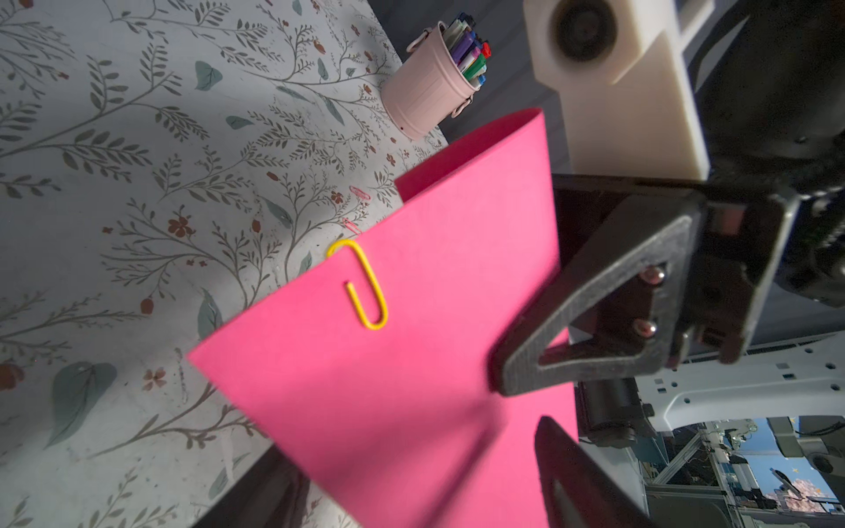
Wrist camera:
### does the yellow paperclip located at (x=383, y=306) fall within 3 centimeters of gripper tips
nope

